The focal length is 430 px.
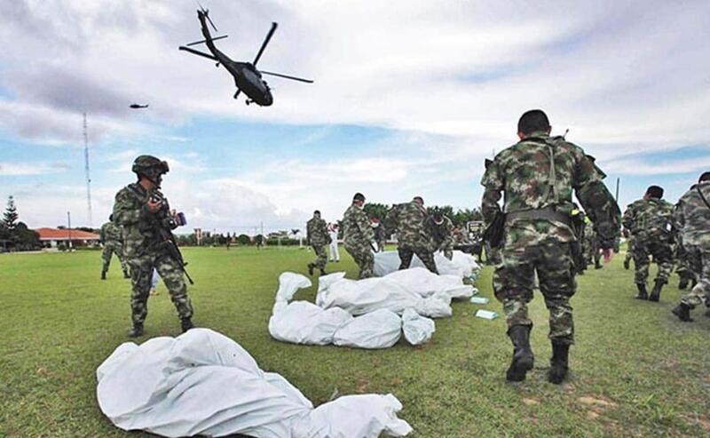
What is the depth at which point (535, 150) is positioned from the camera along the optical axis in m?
2.98

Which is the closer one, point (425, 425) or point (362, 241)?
point (425, 425)

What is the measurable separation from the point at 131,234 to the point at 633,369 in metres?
4.57

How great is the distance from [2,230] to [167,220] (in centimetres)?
6740

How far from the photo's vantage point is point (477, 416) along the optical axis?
240 centimetres

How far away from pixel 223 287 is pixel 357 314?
14.2 feet

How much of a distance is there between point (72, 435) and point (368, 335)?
2.19m

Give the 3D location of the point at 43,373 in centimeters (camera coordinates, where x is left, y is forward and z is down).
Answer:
(233, 323, 115)

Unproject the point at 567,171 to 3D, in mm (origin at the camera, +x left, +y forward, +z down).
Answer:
(-1441, 2930, -319)

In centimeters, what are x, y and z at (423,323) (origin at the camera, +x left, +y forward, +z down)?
(-62, 387, 94)

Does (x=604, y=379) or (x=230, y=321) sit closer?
(x=604, y=379)

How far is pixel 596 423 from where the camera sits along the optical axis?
2312 millimetres

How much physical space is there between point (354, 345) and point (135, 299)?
2383mm

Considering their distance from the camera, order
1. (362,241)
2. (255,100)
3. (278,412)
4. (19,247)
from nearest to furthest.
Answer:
(278,412)
(362,241)
(255,100)
(19,247)

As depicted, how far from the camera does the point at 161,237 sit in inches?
176

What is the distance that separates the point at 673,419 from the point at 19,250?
180 ft

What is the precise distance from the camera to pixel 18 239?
50250 mm

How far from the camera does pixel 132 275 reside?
4441mm

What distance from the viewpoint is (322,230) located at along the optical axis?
38.2ft

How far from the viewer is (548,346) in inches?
150

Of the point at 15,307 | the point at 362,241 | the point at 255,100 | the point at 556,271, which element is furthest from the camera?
the point at 255,100

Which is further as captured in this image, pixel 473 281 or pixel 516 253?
pixel 473 281

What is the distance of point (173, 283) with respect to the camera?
4.44 m
